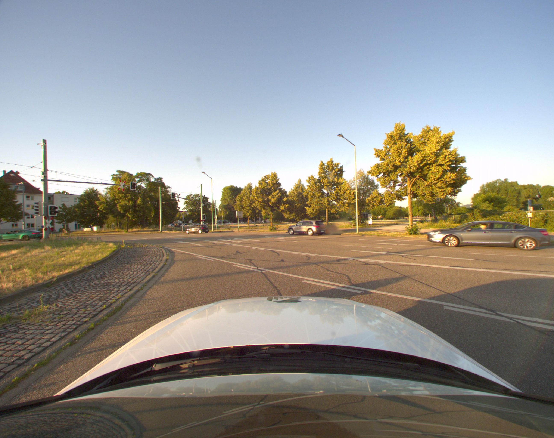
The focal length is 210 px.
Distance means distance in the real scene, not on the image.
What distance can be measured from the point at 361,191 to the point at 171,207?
173ft

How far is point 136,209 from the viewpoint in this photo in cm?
3872

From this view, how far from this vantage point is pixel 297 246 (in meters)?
12.2

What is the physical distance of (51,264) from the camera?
6.77m

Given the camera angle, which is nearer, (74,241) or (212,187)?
(74,241)

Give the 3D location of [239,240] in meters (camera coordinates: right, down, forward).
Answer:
(-3.47, 1.86, 17.37)

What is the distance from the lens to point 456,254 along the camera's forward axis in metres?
9.05

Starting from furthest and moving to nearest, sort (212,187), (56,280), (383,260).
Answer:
(212,187) → (383,260) → (56,280)

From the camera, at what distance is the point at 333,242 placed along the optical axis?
1467 cm

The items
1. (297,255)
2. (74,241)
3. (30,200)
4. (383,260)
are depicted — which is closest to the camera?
(383,260)

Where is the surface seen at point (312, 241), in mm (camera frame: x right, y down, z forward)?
(2324, 1738, 15328)

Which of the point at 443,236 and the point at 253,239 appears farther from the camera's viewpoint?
the point at 253,239

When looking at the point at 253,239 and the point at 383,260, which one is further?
the point at 253,239

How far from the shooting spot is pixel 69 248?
11179mm

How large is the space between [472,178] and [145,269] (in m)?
23.5

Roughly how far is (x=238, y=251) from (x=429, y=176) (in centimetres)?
1593

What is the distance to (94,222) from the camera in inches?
1808

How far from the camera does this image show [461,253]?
935 cm

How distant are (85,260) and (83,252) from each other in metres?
3.16

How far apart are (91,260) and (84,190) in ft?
175

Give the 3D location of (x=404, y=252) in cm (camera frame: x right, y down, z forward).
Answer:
(578, 159, 971)

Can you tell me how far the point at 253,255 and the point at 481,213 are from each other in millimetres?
28674

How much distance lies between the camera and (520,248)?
422 inches
